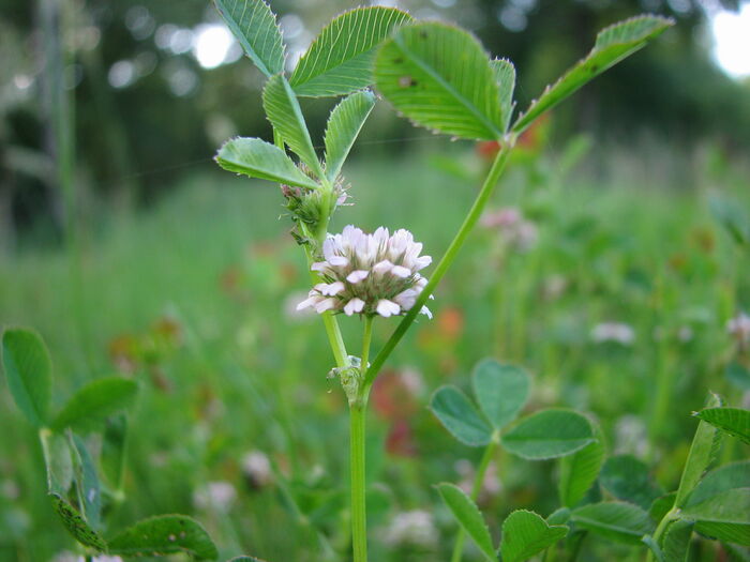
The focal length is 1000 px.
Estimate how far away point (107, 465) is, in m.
0.15
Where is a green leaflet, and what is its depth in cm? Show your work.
Pixel: (598, 62)
Endpoints: (512, 126), (662, 17)
Size in pixels = sqrt((662 - 512)^2 + (126 - 17)^2) = 185 px
Real size ≈ 2.0 cm
Distance from the camera = focal length * real size / size in pixels = 1000 * 2.0 / 185 = 10.8 cm
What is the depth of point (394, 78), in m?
0.11
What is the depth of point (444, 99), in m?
0.12
